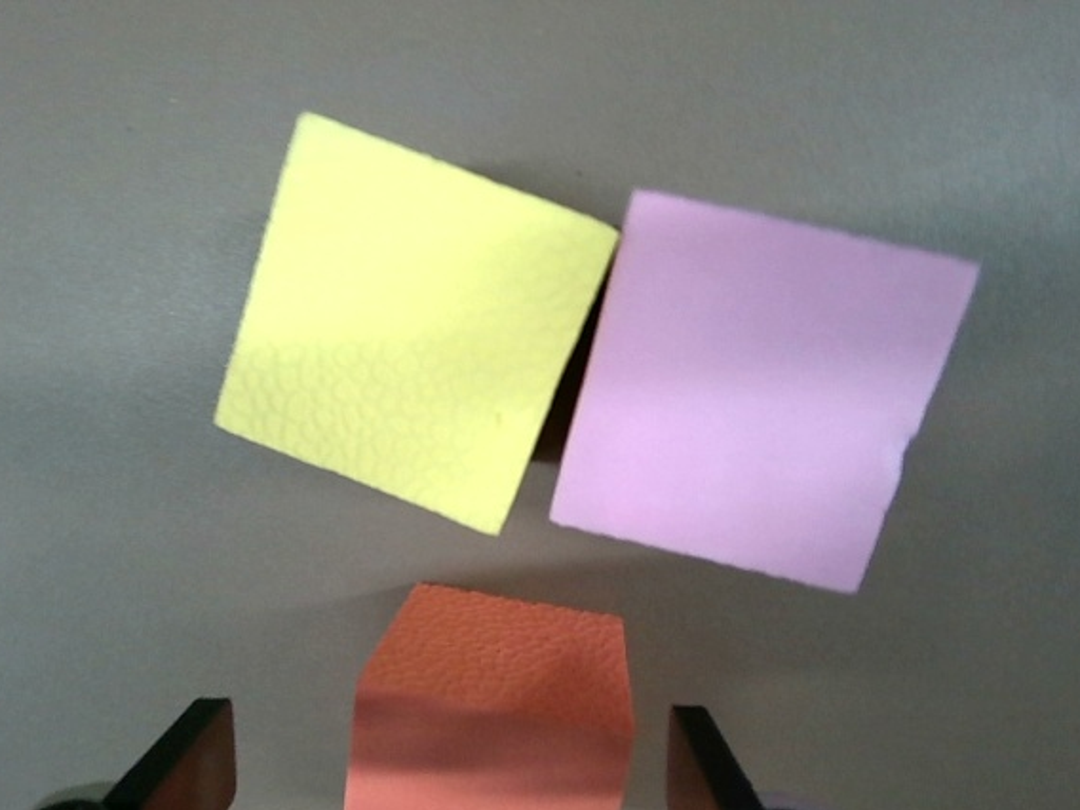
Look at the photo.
Does the pink block at x=769, y=356 need to be pushed right or left to be horizontally centred in the photo? Left.
Which direction, right or left, would a robot push the orange block at x=495, y=702 to get it to the pink block at x=769, y=356? Right.
Is the pink block at x=769, y=356 narrow enough for gripper fingers that max out at 4 in? Yes.
